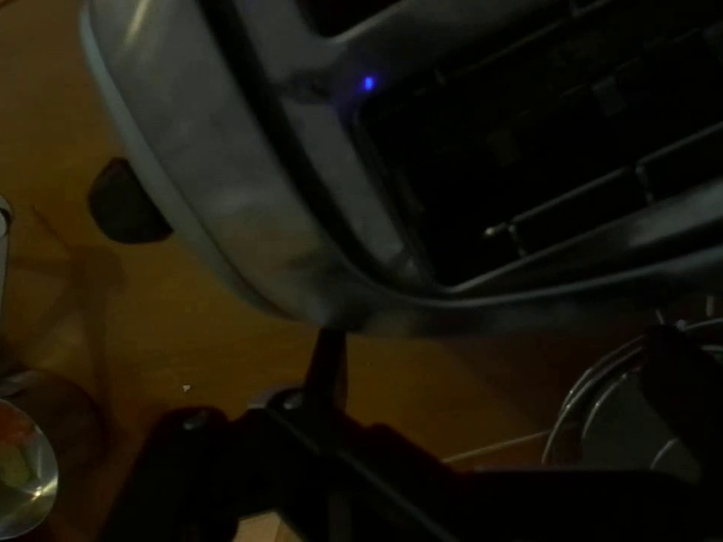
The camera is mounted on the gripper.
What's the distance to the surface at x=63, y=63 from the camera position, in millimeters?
284
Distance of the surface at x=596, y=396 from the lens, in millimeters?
289
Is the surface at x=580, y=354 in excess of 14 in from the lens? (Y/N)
N
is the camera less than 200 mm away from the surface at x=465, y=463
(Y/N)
N
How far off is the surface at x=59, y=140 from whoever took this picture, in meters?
0.296
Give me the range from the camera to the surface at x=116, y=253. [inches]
12.2
